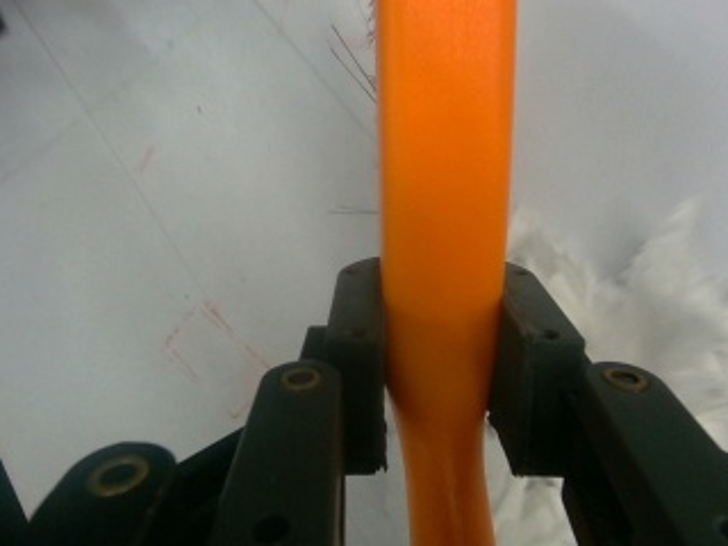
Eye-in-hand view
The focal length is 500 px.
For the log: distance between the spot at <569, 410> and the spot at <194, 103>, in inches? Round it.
roughly 8 inches

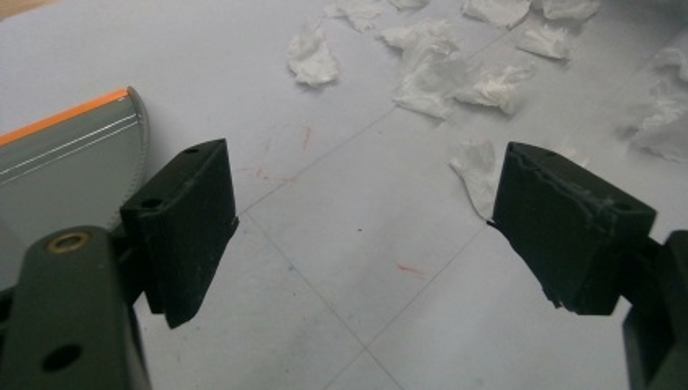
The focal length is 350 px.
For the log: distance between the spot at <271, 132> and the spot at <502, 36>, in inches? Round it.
roughly 8 inches

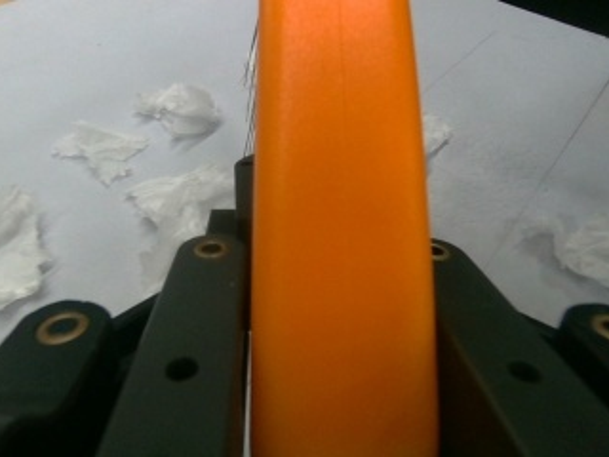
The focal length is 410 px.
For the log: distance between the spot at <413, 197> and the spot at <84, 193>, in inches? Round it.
roughly 7 inches

